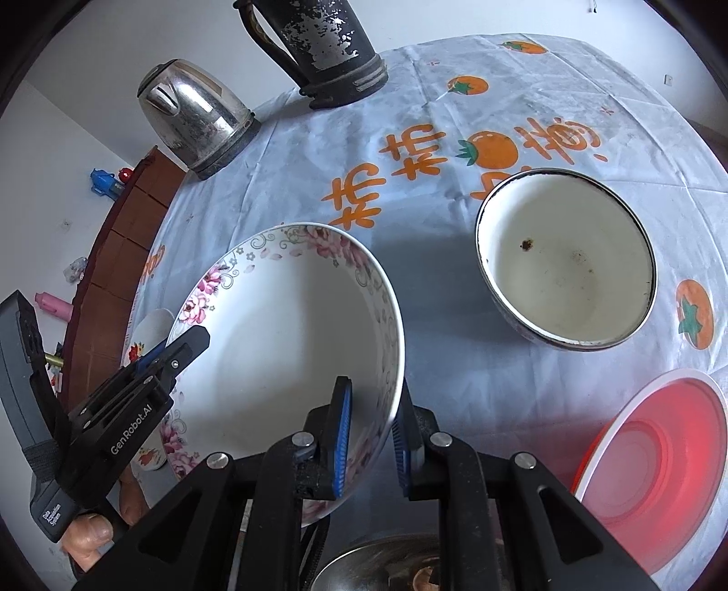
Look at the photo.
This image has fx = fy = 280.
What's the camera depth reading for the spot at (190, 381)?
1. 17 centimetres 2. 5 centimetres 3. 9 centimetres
1
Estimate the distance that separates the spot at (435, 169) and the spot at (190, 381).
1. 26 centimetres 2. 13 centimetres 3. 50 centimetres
1
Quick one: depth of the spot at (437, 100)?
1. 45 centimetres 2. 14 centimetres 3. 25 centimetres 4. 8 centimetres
3
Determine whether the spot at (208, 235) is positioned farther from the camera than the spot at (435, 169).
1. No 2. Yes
2
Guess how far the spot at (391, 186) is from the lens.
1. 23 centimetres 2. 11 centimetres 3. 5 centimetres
1
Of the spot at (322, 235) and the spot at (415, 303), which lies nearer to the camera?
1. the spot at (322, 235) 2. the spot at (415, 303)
1
